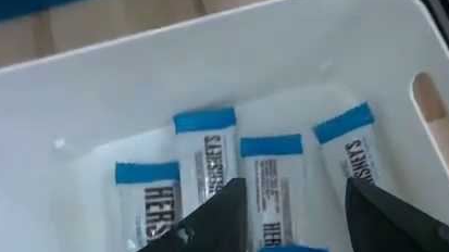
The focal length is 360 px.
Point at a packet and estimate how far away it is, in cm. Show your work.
Position in the image: (204, 128)
Opposite edges: (179, 164), (236, 160)
Size in pixels = √((236 − 179)² + (164 − 160)²) = 57 px
Actual size ≈ 3.0 cm
Depth = focal length × actual size / size in pixels = 360 × 3.0 / 57 = 18.9 cm
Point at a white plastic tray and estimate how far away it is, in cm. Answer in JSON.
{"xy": [36, 123], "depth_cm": 15.5}
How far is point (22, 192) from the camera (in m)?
0.161
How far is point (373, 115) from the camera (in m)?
0.184
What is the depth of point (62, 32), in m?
0.218
